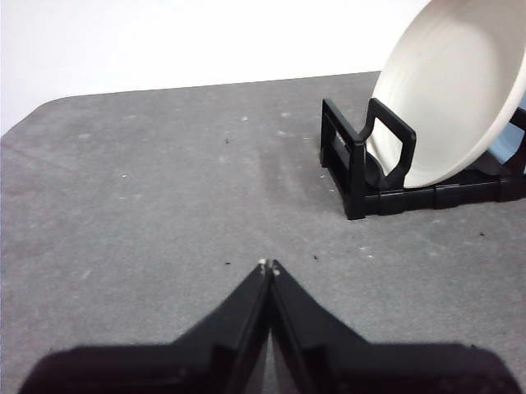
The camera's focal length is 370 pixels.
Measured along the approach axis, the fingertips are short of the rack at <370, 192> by twenty-one centimetres.
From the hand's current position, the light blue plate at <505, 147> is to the right.
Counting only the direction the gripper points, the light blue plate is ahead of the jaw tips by twenty-eight centimetres.
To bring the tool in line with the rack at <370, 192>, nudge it right.
